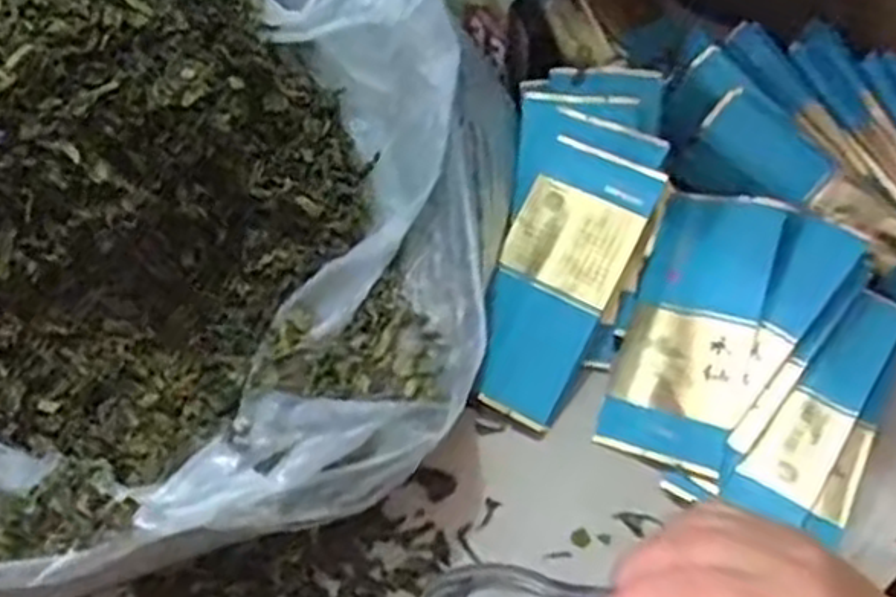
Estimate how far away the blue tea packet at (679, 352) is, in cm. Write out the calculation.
Edges: (727, 198), (655, 462)
Physical size ≈ 12.8 cm
Size in pixels = √((727 - 655)² + (462 - 198)²) = 274 px
Focal length ≈ 930 px
Distance from the camera = focal length × physical size / size in pixels = 930 × 12.8 / 274 = 43.4 cm
